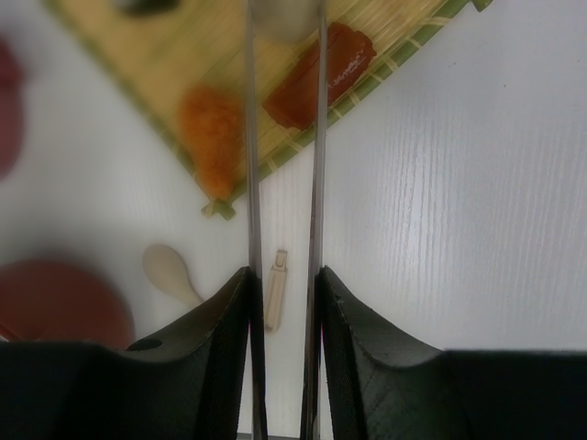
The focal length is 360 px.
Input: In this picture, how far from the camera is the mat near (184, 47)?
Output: Approximately 24.2 centimetres
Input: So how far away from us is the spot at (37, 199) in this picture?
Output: Approximately 29.0 centimetres
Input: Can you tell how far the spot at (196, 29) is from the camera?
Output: Approximately 23.8 centimetres
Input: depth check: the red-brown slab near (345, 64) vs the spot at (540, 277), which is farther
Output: The spot at (540, 277)
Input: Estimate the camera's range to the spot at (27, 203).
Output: Approximately 29.2 centimetres
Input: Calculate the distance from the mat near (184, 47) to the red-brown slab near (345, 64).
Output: Approximately 11.0 centimetres
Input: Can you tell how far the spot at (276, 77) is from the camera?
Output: Approximately 24.0 centimetres
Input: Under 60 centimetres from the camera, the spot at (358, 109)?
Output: Yes
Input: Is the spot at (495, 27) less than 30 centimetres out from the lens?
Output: Yes
